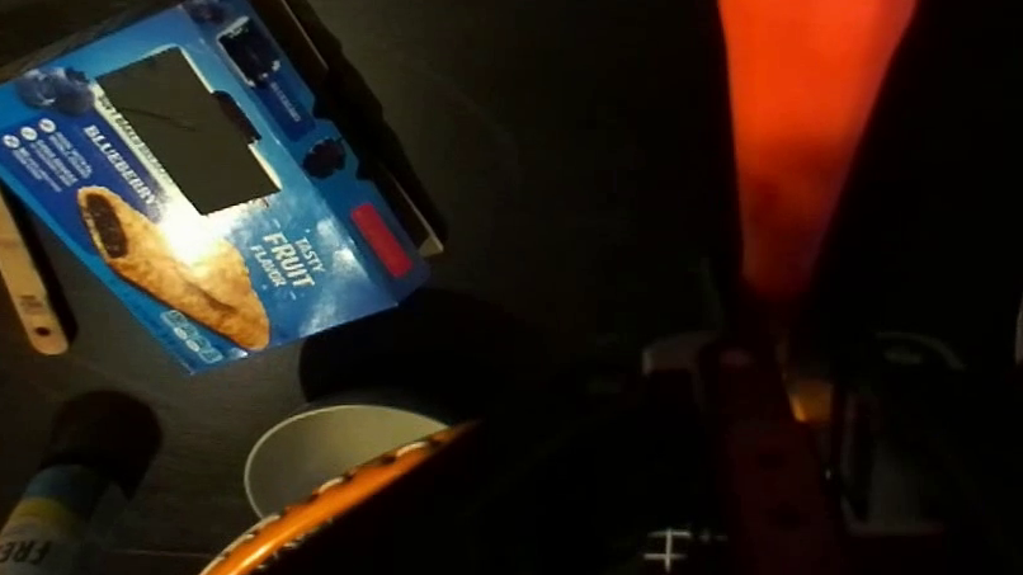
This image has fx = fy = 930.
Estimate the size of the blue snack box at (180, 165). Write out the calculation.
True span ≈ 19.9 cm
Edges: (96, 32), (292, 339)
Span in the image = √((292 - 96)² + (339 - 32)²) = 364 px
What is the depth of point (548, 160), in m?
0.53
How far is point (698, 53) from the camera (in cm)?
48.7
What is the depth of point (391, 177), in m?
0.52
